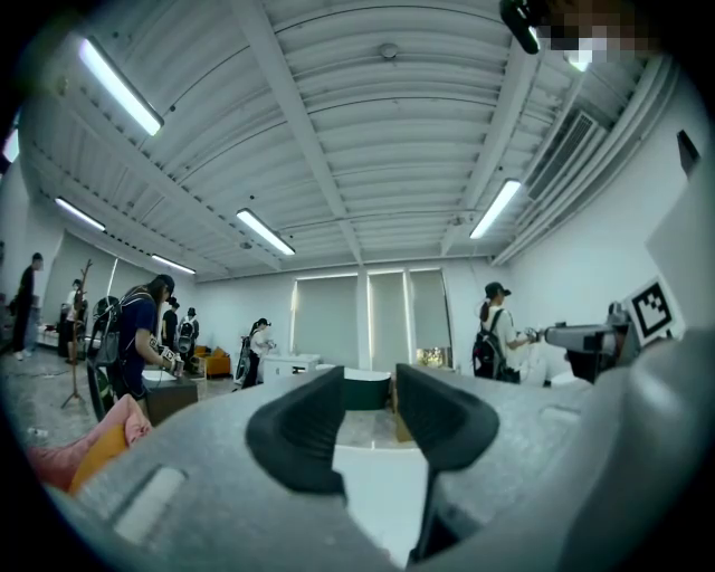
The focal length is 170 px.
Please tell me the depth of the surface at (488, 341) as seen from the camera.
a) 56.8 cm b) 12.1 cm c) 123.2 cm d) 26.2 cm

c

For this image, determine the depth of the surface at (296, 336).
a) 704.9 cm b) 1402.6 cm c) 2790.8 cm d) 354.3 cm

d

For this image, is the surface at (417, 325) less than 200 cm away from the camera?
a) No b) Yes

a

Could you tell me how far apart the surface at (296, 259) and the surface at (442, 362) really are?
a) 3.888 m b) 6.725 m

a

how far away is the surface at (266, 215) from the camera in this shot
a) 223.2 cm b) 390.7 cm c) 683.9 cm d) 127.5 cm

a

